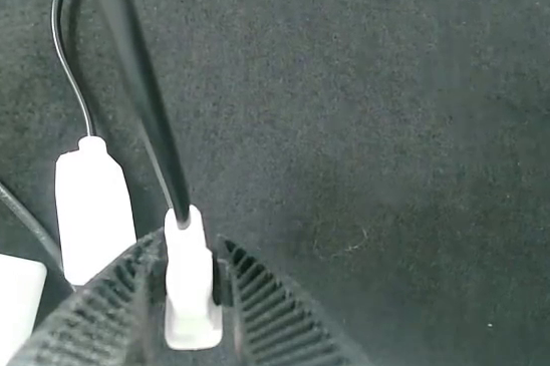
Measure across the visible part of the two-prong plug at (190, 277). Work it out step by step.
Actual size ≈ 1.2 cm
Edges: (166, 277), (212, 277)
Apparent size = 212 - 166 = 46 px
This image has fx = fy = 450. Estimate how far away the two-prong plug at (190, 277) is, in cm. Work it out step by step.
Depth = focal length · actual size / apparent size = 450 · 1.2 / 46 = 11.7 cm
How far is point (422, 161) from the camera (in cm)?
18.1
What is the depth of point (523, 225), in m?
0.174
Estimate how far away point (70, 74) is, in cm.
19.5
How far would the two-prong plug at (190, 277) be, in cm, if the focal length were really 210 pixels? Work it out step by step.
Depth = focal length · actual size / apparent size = 210 · 1.2 / 46 = 5.5 cm
